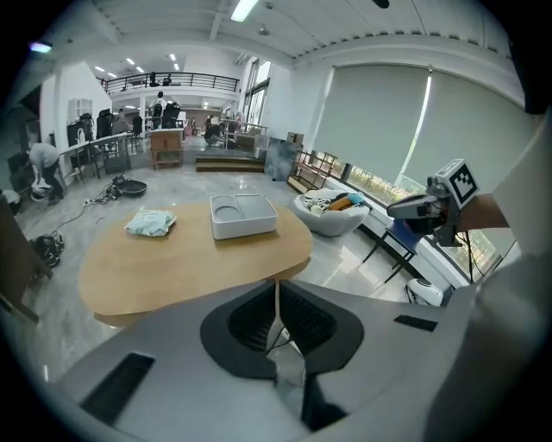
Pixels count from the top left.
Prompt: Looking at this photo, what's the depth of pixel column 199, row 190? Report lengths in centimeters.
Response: 166.8 centimeters

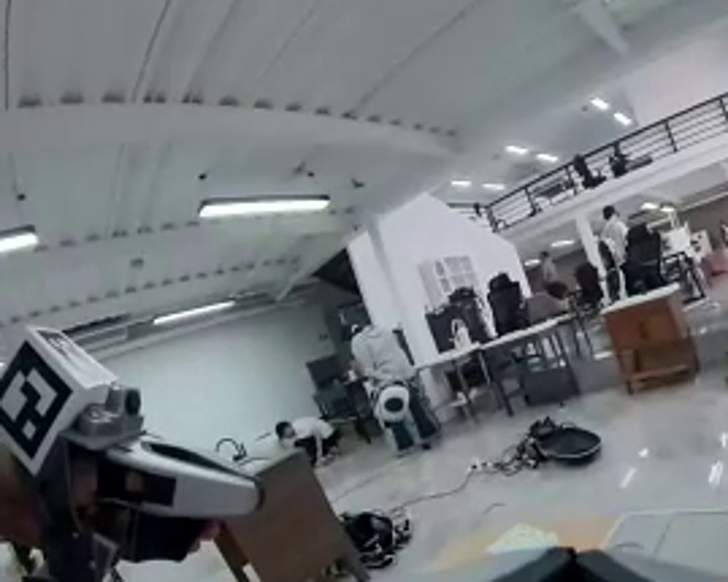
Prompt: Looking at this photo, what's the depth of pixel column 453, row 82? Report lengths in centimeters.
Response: 320.0 centimeters

